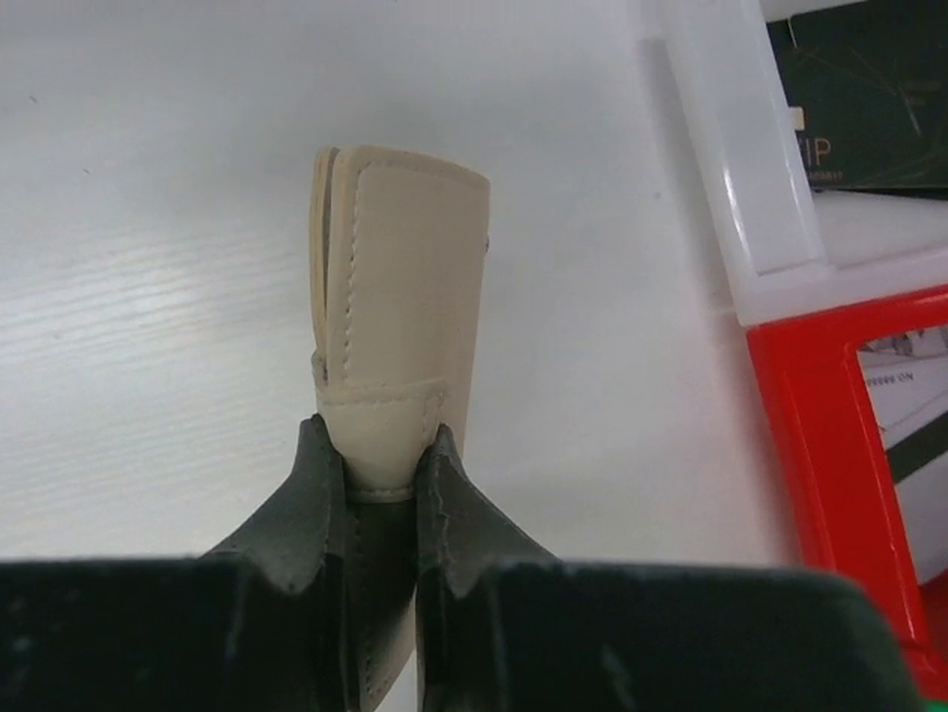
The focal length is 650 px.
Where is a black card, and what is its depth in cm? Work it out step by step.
Pixel: (882, 112)
Edges: (878, 57), (878, 187)
Span in the image = 187 - 57 = 130 px
Actual span ~ 4.9 cm
Depth = focal length * actual span / span in the image = 650 * 4.9 / 130 = 24.5 cm
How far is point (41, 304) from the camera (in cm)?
22.4
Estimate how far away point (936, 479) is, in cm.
23.6
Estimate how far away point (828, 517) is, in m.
0.207
